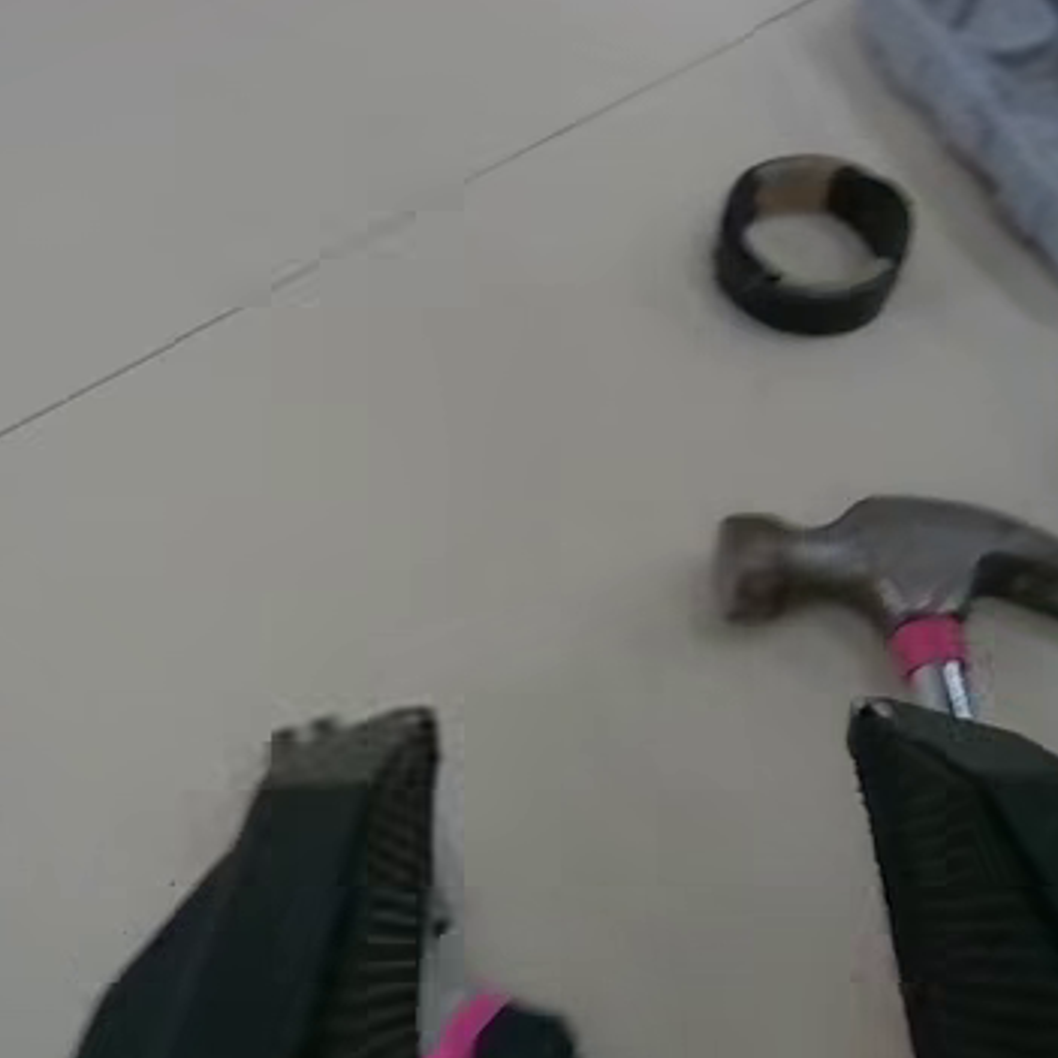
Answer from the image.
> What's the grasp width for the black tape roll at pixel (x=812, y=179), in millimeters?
It measures about 42 mm.
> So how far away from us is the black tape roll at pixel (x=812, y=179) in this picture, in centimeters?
About 27.2 cm from the camera.
